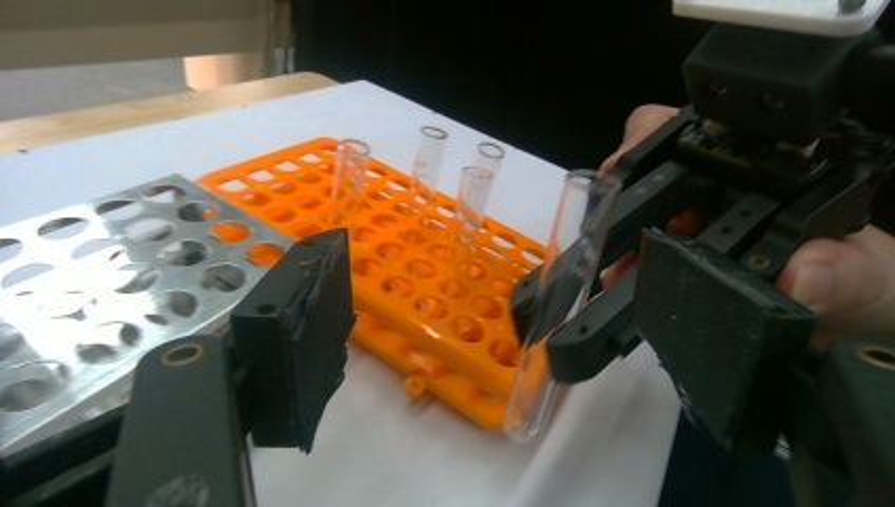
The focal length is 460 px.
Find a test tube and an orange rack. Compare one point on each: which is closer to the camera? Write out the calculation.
Test tube: at (592, 189), depth ≈ 12.3 cm
Orange rack: at (433, 326), depth ≈ 22.7 cm
Depths: 12.3 < 22.7
Answer: test tube
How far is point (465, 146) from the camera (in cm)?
53.2
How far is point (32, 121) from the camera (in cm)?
42.7
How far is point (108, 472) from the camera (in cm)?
5.9
